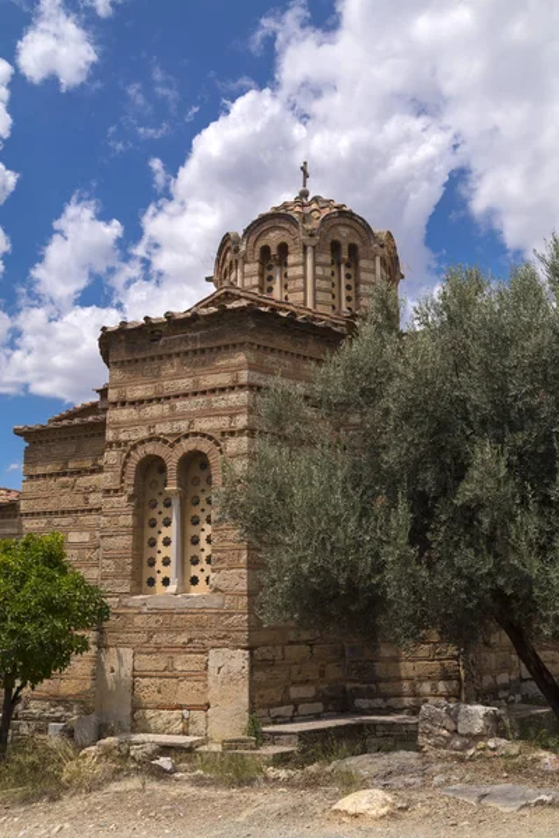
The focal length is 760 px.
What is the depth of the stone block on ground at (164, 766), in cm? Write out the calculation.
Edges: (153, 760), (173, 773)
True size ≈ 26.7 cm
Size in pixels = √((173 − 153)² + (773 − 760)²) = 24 px
Depth = focal length × true size / size in pixels = 760 × 26.7 / 24 = 845.5 cm
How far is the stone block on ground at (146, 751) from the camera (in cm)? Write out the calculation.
Edges: (129, 755), (160, 749)
True size ≈ 36.2 cm
Size in pixels = √((160 − 129)² + (755 − 749)²) = 32 px
Depth = focal length × true size / size in pixels = 760 × 36.2 / 32 = 859.8 cm
